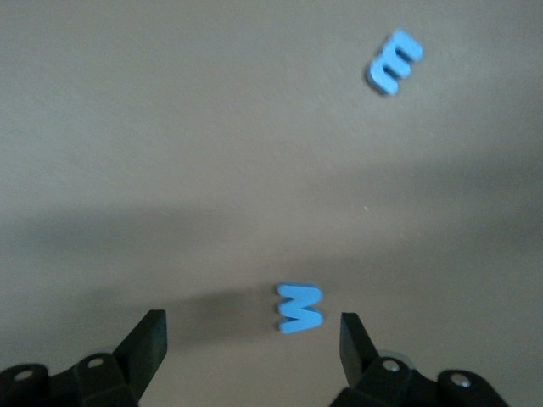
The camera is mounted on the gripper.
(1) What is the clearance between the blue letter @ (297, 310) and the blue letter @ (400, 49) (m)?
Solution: About 0.144 metres.
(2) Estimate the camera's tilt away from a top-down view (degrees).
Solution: About 9°.
